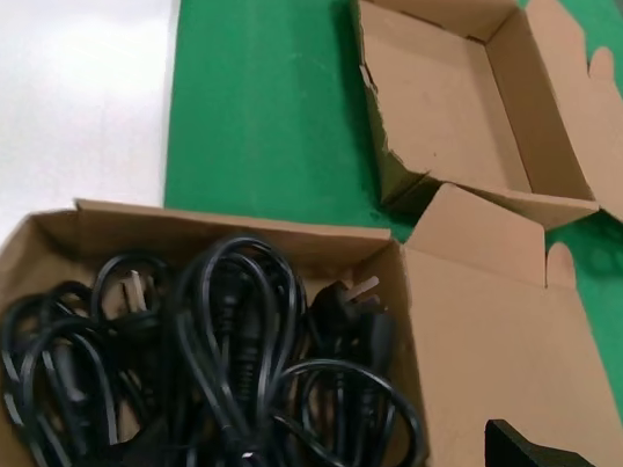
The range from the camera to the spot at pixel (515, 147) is 470mm.
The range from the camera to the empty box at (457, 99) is 462mm.
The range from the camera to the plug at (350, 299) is 275mm.
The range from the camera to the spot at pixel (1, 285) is 199mm.
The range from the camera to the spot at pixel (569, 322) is 381mm.
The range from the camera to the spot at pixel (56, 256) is 236mm.
